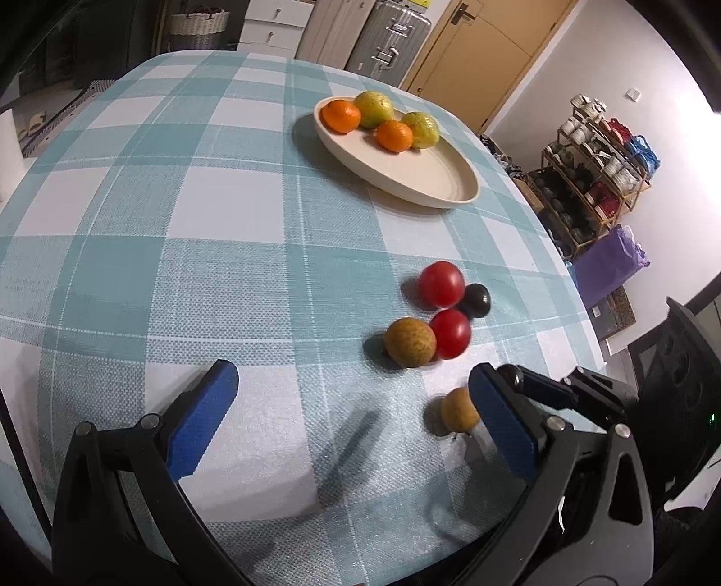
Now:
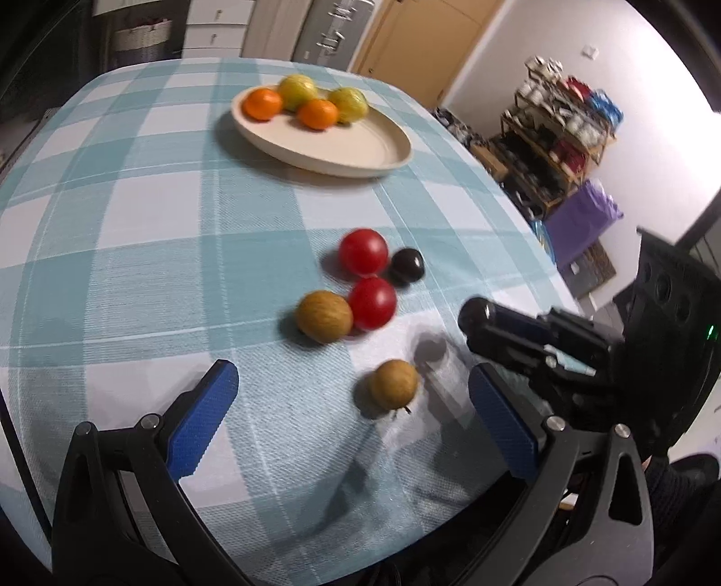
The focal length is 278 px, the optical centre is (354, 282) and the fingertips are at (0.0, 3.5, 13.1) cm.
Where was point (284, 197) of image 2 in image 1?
[365, 216]
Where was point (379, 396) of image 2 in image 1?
[448, 420]
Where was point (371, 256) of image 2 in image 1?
[451, 289]
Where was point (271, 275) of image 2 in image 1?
[356, 294]
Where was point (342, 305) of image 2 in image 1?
[430, 334]
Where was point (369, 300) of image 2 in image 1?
[449, 331]
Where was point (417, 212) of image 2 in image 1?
[478, 248]
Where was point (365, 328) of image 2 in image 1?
[442, 357]
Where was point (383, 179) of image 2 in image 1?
[451, 211]
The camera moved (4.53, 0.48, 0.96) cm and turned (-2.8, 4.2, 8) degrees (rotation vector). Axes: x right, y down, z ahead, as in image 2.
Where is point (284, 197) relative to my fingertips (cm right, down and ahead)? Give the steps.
Same point in image 1: (365, 216)
Lens distortion: too large to triangulate
Estimated depth ≈ 23.2 cm
Right of the camera ≈ -6.2 cm
Down from the camera ≈ -7.5 cm
From the fingertips = (right, down, depth) − fingertips = (-6.2, -7.5, 23.2) − (0.0, 3.5, 13.1) = (-6.2, -11.0, 10.1) cm
Between the fingers? no
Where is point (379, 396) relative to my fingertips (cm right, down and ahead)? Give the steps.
Same point in image 1: (448, 420)
Lens distortion: too large to triangulate
Estimated depth ≈ 15.0 cm
Right of the camera ≈ 1.4 cm
Down from the camera ≈ 6.5 cm
From the fingertips = (right, down, depth) − fingertips = (1.4, 6.5, 15.0) − (0.0, 3.5, 13.1) = (1.4, 3.0, 1.9) cm
Between the fingers? no
